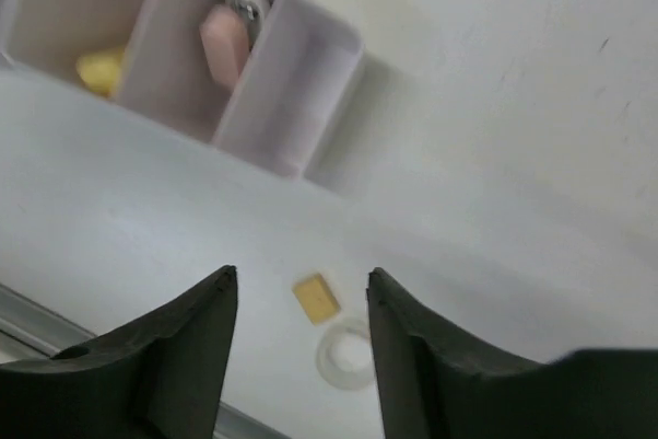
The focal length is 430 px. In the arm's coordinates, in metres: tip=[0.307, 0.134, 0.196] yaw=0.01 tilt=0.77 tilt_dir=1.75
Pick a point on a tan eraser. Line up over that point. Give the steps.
Tan eraser: pixel (224, 32)
Where the gripper would land: (349, 219)
Error right in the image ≈ -0.060 m
Error up in the image ≈ 0.110 m
Image right, in the arm's axes = (cos(yaw), sin(yaw)) = (cos(0.01), sin(0.01)) = (1.000, 0.010)
Image up, in the arm's axes = (-sin(yaw), cos(yaw)) = (-0.010, 1.000)
Move = error right × image right + error up × image up = -0.060 × (1.000, 0.010) + 0.110 × (-0.010, 1.000) = (-0.061, 0.109) m
Goal = tip + move = (0.307, 0.134) + (-0.061, 0.109) = (0.246, 0.243) m
Distance to move = √((-0.061)² + 0.109²) = 0.125 m
Already lined up (within 0.02 m)? 0.125 ≥ 0.02, so no
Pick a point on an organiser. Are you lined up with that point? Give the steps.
Organiser: pixel (32, 14)
Where the gripper would land: (349, 219)
Error right in the image ≈ -0.140 m
Error up in the image ≈ 0.109 m
Image right, in the arm's axes = (cos(yaw), sin(yaw)) = (cos(0.01), sin(0.01)) = (1.000, 0.010)
Image up, in the arm's axes = (-sin(yaw), cos(yaw)) = (-0.010, 1.000)
Move = error right × image right + error up × image up = -0.140 × (1.000, 0.010) + 0.109 × (-0.010, 1.000) = (-0.141, 0.108) m
Goal = tip + move = (0.307, 0.134) + (-0.141, 0.108) = (0.166, 0.242) m
Distance to move = √((-0.141)² + 0.108²) = 0.178 m
Lined up (within 0.02 m)? 0.178 ≥ 0.02, so no
